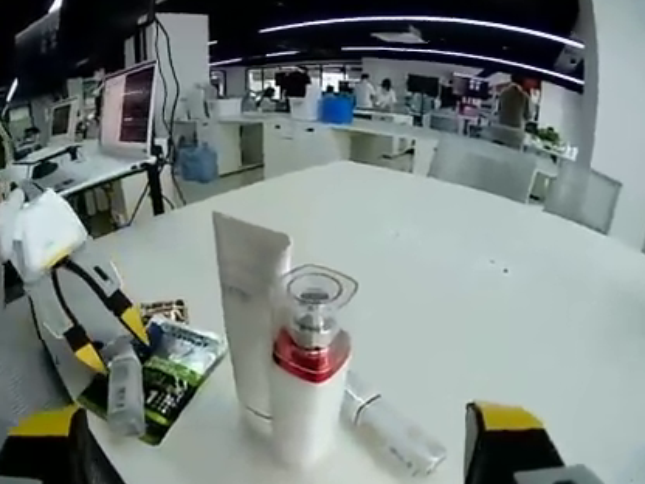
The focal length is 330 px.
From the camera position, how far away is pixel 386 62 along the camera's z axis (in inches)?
206.14

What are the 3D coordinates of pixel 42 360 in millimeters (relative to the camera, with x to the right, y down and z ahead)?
(-334, 141, 267)

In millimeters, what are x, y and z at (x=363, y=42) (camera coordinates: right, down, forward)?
(865, -3645, 5171)

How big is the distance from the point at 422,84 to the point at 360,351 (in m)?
5.653

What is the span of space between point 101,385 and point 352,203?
0.659m

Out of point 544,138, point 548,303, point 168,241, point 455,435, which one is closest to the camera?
point 455,435

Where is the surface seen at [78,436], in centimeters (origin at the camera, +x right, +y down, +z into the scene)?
(-7.2, 5.9, 6.4)

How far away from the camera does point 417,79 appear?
4.964 metres

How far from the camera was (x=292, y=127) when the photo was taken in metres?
2.925

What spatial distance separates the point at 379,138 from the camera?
3.409 m

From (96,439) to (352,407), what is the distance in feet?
0.768

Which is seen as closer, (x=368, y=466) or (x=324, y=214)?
(x=368, y=466)

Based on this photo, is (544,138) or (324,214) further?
(544,138)

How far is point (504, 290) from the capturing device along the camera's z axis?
465 millimetres

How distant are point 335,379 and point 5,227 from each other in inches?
10.58

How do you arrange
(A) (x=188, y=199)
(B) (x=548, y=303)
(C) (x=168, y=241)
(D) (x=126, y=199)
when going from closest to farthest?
(B) (x=548, y=303) → (C) (x=168, y=241) → (D) (x=126, y=199) → (A) (x=188, y=199)

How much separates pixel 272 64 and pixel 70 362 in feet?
19.980

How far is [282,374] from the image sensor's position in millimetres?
169

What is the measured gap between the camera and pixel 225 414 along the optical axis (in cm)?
25.3

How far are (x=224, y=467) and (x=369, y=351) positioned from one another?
197 mm

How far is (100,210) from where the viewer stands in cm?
221.6

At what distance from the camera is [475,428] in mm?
80

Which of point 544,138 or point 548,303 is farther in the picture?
point 544,138
